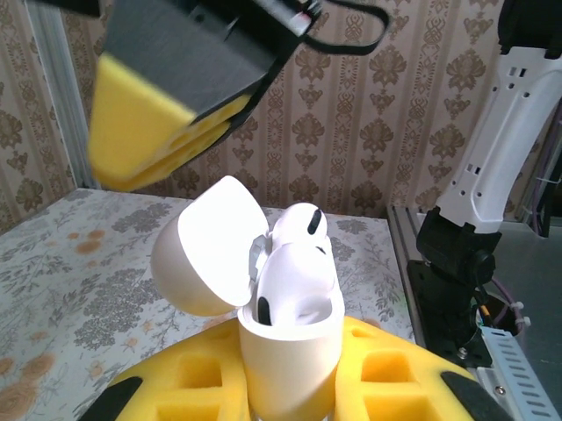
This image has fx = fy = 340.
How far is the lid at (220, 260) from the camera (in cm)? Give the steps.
Real size ~ 2.1 cm
Edges: (180, 214), (250, 294)
Size in pixels = sqrt((250 - 180)**2 + (294 - 214)**2) = 106 px
Distance = focal length * real size / size in pixels = 340 * 2.1 / 106 = 6.7 cm
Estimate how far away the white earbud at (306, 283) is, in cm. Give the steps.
Real size ~ 1.6 cm
Edges: (257, 283), (335, 283)
Size in pixels = 335 - 257 = 78 px
Distance = focal length * real size / size in pixels = 340 * 1.6 / 78 = 7.0 cm
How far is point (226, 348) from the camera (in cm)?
7.3
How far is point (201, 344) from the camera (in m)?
0.074
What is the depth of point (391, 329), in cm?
45.2
